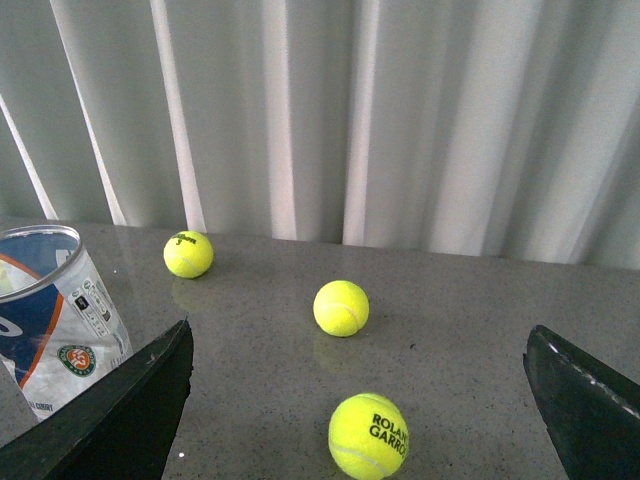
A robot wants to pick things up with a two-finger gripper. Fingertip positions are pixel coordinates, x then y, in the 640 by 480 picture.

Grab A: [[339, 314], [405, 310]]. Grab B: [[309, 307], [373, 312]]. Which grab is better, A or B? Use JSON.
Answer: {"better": "B", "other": "finger_hits_object"}

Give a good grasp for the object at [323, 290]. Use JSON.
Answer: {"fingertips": [[308, 314], [375, 308]]}

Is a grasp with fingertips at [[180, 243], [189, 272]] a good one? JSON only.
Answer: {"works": true}

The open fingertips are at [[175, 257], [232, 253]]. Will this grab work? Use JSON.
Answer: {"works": false, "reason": "finger_hits_object"}

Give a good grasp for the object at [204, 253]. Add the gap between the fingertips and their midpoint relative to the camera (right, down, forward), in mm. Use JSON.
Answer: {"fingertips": [[159, 258], [217, 255]], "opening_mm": 81, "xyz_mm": [-191, 17, 576]}

